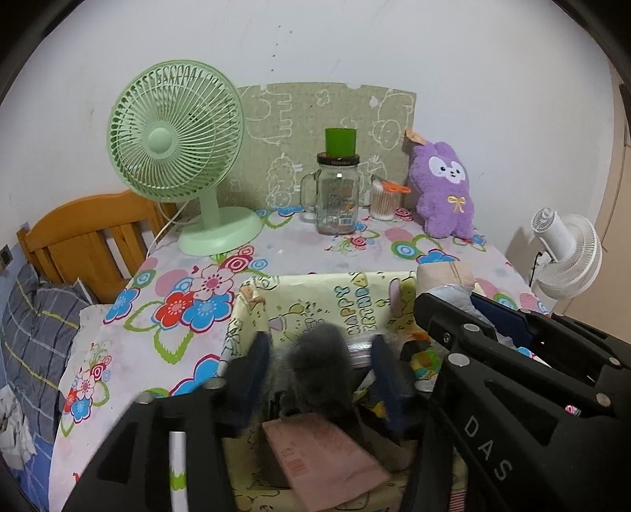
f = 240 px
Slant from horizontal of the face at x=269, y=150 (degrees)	89
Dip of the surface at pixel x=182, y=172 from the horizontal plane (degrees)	72
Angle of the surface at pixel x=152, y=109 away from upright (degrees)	7
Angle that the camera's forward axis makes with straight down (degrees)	56
